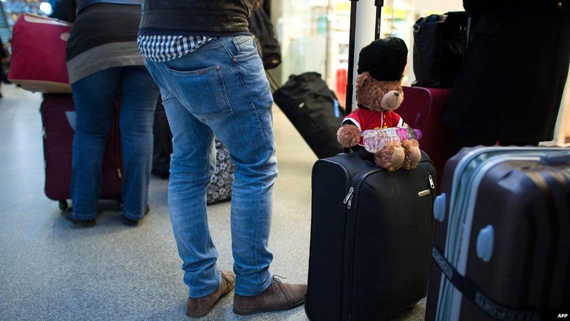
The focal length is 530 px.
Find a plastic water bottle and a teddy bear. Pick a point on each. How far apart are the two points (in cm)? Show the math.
Plastic water bottle: pixel (388, 136), depth ≈ 172.9 cm
Teddy bear: pixel (380, 103), depth ≈ 175.4 cm
Offset in the image plane ≈ 11.3 cm
Depth offset = 175.4 − 172.9 = 2.5 cm
Distance = √(offset in the image plane² + depth offset²) = √(11.3² + 2.5²) = 11.6 cm
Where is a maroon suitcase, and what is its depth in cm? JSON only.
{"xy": [63, 151], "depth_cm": 281.6}
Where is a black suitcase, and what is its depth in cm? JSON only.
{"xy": [368, 238], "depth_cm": 165.4}
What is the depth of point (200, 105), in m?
1.69
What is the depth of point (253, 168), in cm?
179.8
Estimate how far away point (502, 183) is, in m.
1.26
